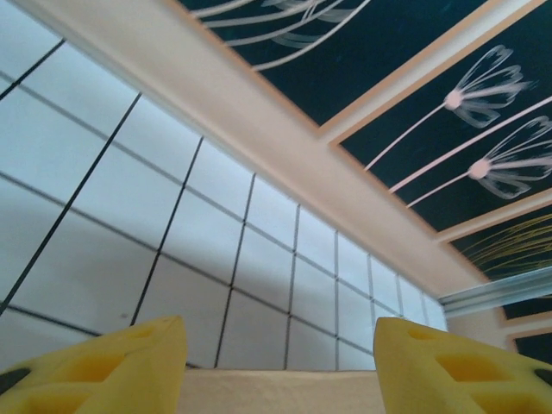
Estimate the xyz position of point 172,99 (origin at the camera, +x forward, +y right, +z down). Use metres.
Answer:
(0.486, -0.145, -0.156)

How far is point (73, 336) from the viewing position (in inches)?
11.22

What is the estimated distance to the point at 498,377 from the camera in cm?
6.4

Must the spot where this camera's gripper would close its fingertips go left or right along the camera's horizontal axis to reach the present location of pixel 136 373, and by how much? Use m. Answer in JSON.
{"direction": "left", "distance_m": 0.027}

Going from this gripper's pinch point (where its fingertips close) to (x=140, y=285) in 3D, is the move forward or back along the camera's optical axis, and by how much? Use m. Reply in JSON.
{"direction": "forward", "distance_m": 0.249}

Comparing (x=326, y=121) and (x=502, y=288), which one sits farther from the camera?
(x=502, y=288)

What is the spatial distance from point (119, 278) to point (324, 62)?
0.353m

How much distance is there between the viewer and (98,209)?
13.66 inches

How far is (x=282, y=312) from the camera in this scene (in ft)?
1.508

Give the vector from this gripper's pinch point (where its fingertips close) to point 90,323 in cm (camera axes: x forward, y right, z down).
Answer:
(20.5, -16.3, 6.7)

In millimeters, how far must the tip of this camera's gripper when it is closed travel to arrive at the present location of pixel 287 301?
393

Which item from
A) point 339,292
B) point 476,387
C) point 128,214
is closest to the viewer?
point 476,387

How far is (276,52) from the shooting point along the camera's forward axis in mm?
434

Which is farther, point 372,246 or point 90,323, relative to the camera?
point 372,246

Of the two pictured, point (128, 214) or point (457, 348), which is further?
point (128, 214)

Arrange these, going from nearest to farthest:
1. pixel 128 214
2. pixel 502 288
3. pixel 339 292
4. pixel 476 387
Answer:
pixel 476 387, pixel 128 214, pixel 339 292, pixel 502 288

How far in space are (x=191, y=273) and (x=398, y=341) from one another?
0.339m

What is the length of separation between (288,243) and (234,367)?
208 millimetres

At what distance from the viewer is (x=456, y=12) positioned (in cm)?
37.9

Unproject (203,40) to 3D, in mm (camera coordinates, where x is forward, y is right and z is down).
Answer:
(431, -89, -214)

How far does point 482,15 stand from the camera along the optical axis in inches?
14.95

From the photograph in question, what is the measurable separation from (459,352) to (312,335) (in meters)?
0.435

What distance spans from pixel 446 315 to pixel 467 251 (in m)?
0.209

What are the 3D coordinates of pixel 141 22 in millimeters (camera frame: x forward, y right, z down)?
(420, -165, -231)

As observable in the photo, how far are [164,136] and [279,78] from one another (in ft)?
0.568

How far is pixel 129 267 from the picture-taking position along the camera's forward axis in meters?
0.343

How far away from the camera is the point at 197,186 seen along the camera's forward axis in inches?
17.74
